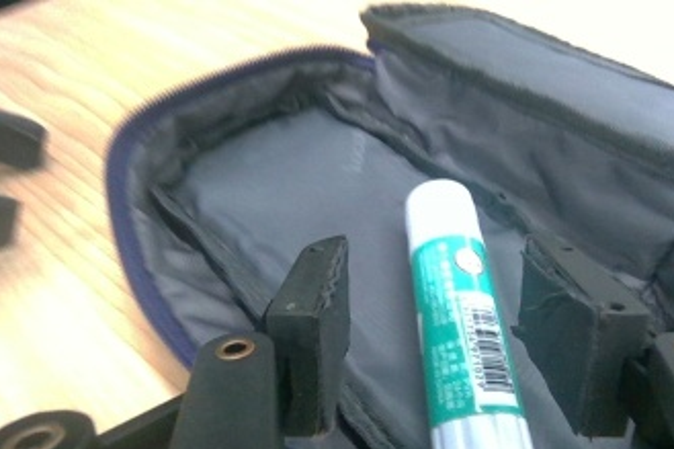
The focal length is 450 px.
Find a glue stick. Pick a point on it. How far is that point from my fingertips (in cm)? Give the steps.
Where the fingertips would meet: at (433, 271), depth ≈ 11.2 cm
Glue stick: at (468, 329), depth ≈ 11.6 cm
Ahead = object depth - fingertip depth = 11.6 - 11.2 = 0.4 cm
Right of the fingertips ≈ 0.9 cm
Down from the fingertips ≈ 1.5 cm
Distance = √(ahead² + right² + down²) = √(0.4² + 0.9² + 1.5²) = 1.8 cm
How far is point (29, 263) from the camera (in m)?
0.185
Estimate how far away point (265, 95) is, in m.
0.205
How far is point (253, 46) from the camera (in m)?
0.281
